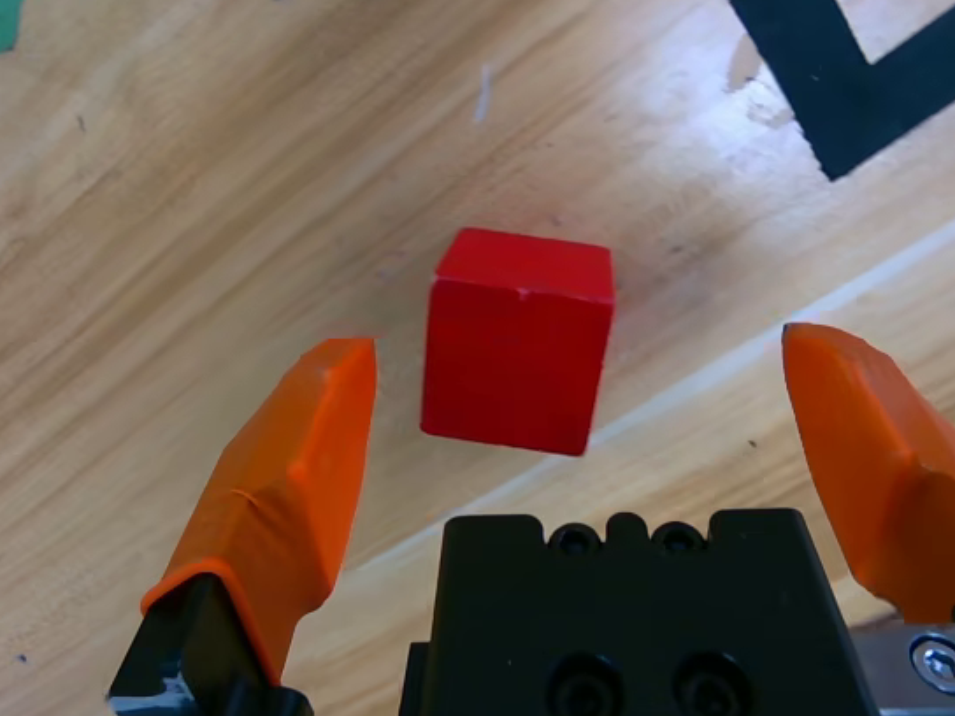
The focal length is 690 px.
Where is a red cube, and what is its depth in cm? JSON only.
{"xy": [522, 306], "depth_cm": 14.7}
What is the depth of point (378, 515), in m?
0.22
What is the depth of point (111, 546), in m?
0.23
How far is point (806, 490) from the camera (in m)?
0.21
